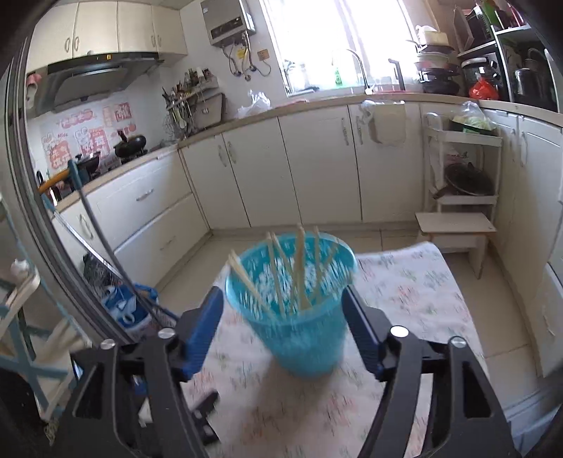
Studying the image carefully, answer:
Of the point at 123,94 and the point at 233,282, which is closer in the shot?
the point at 233,282

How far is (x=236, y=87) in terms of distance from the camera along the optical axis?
1.44m

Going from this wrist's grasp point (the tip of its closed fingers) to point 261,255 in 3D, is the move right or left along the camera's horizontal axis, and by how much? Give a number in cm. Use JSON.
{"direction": "left", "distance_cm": 2.8}

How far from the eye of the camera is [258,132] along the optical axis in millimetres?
1103

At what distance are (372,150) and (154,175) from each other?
125.1cm

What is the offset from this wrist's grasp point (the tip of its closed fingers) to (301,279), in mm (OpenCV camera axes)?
(20, 14, 120)

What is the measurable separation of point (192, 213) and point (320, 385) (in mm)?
1450

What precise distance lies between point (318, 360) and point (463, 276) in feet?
3.10

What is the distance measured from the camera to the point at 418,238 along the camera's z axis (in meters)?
0.78

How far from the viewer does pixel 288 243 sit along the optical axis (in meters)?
0.27

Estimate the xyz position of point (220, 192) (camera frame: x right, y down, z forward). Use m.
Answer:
(-0.419, -0.292, 1.406)

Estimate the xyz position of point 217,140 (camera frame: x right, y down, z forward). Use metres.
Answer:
(-0.397, -0.588, 1.195)

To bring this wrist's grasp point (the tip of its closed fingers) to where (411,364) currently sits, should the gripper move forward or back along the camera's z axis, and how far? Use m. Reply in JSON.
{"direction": "back", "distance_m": 0.073}

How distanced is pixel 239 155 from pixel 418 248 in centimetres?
110.8

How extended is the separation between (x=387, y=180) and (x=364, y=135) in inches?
10.65

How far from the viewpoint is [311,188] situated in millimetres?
1198

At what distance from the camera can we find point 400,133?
78.4cm

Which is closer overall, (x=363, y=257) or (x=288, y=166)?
(x=363, y=257)

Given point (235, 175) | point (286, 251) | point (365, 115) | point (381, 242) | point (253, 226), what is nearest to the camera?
point (286, 251)

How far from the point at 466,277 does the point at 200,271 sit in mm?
1493

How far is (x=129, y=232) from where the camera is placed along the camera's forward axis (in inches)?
38.54

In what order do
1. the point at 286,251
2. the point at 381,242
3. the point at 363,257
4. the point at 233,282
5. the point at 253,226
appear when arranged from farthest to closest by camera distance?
the point at 253,226 > the point at 381,242 > the point at 363,257 > the point at 286,251 > the point at 233,282

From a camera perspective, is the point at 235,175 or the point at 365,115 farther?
the point at 235,175

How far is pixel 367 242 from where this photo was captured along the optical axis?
116.2cm

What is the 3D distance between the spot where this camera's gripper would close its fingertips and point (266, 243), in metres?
0.14

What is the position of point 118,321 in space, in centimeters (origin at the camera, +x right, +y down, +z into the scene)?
(-58.2, 30.0, 55.9)

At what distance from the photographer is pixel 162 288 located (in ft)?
3.88
